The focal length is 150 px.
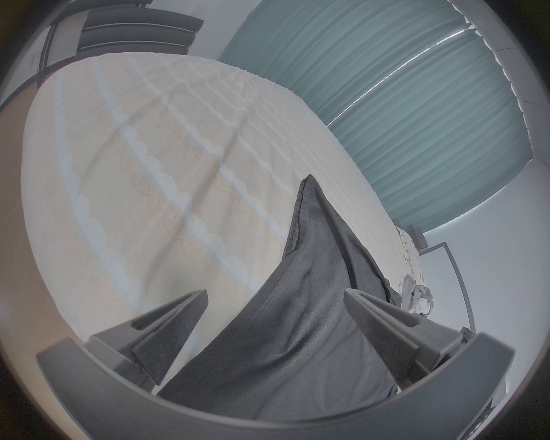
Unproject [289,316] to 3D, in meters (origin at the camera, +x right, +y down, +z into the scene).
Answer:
(0.016, 0.102, 0.141)

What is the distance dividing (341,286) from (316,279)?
66 millimetres

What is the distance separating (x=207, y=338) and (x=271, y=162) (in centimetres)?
25.1

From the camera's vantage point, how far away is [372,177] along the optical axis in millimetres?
1383

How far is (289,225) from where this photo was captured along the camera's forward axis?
0.680 ft

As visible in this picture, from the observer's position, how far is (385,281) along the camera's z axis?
35.3 centimetres

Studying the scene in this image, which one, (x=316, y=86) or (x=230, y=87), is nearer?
(x=230, y=87)

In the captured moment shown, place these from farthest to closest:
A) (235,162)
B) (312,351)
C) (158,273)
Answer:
(235,162)
(312,351)
(158,273)

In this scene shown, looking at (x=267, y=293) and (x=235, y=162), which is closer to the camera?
(x=267, y=293)

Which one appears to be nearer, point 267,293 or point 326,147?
point 267,293

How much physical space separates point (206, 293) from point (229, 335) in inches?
1.72

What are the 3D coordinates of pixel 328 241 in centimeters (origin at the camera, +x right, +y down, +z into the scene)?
(9.3, 3.6, 24.4)

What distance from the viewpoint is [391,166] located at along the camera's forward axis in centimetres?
122.8

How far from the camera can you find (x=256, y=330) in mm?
116

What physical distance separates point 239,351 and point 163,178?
0.170 metres

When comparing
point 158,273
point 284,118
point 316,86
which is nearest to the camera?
point 158,273

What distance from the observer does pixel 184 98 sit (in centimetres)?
17.9

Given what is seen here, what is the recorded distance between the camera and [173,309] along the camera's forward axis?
0.206ft

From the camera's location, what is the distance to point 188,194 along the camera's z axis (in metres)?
0.131

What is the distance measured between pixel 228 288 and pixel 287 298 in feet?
0.213

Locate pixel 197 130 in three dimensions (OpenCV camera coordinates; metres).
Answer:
(-0.105, -0.123, 0.171)

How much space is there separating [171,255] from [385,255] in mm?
687

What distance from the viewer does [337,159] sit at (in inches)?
25.72
